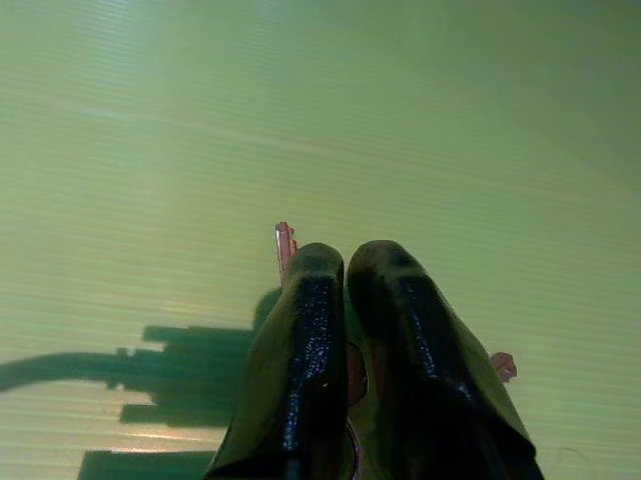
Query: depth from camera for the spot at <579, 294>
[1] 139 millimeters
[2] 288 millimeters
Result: [1] 139 millimeters
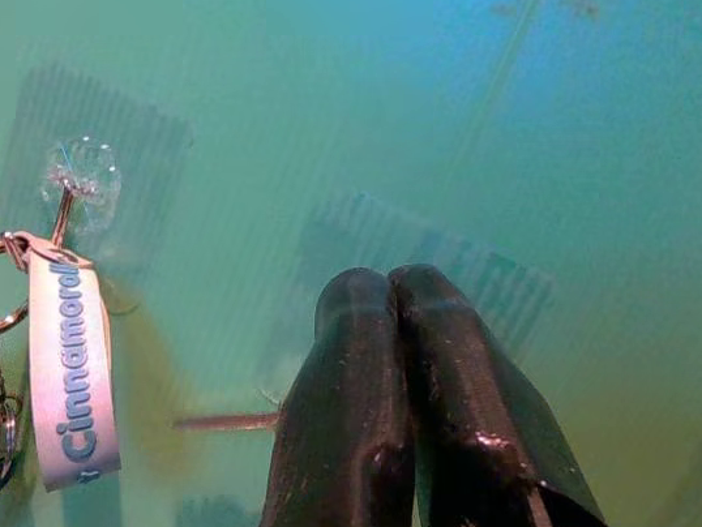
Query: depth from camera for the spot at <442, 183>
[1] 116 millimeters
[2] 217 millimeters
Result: [1] 116 millimeters
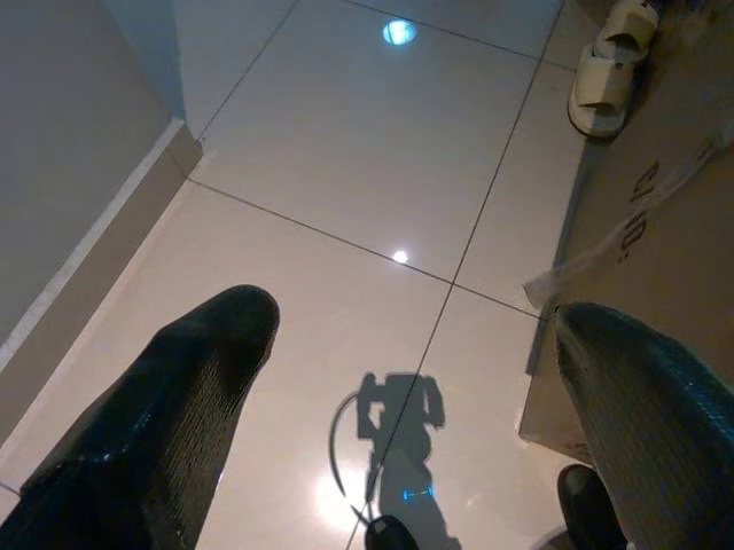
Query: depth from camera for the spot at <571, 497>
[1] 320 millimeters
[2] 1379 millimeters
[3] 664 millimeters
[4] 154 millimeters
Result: [3] 664 millimeters
